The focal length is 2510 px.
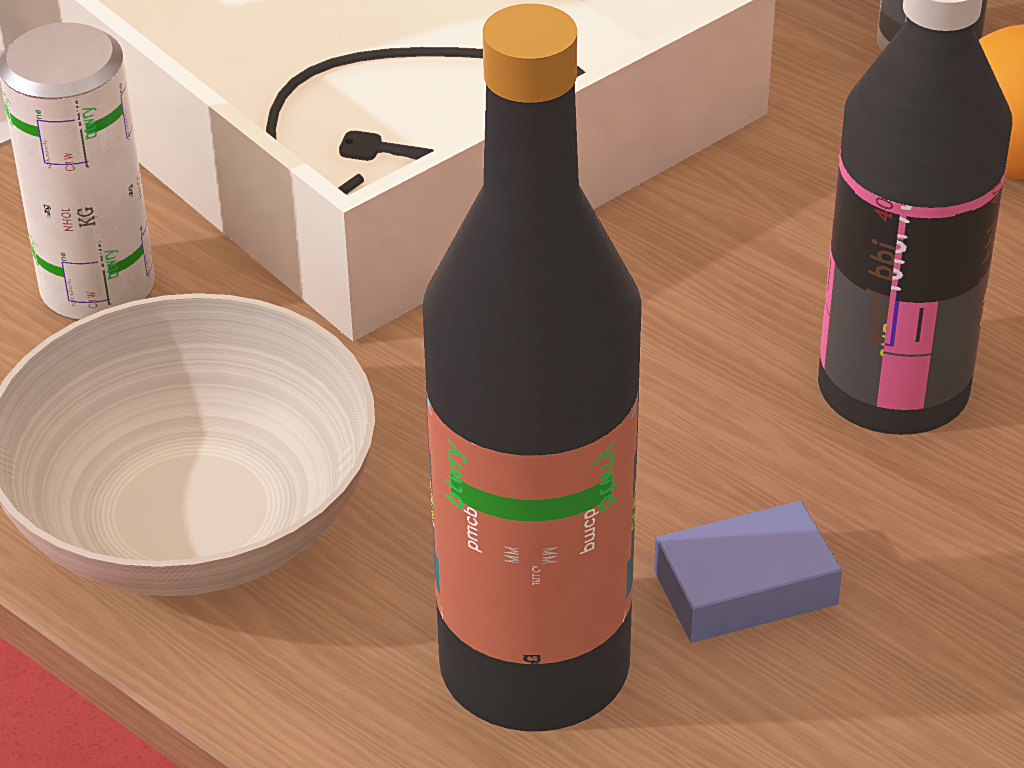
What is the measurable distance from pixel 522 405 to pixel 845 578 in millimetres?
231

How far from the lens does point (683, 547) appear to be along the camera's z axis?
1.009 metres

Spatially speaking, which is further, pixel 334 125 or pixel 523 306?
pixel 334 125

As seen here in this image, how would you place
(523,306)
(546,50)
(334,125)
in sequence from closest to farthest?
(546,50)
(523,306)
(334,125)

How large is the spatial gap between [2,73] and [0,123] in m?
0.192

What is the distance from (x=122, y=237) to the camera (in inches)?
43.91

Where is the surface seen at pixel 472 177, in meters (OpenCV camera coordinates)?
(-0.018, -0.093, 1.124)

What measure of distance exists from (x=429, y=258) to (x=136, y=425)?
15.5cm

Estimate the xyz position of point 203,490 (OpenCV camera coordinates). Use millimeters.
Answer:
(-130, 45, 1060)

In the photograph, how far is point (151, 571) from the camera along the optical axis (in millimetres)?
963

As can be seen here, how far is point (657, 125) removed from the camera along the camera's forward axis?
3.922 feet

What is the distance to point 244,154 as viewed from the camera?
3.707 ft

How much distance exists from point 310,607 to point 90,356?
152 millimetres

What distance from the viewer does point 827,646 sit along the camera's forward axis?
99.8cm

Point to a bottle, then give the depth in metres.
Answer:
[914,225], 1.006 metres

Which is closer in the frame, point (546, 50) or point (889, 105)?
point (546, 50)

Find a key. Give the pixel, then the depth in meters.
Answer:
[374,145], 1.226 meters

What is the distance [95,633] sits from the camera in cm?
100.7

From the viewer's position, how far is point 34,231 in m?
1.115
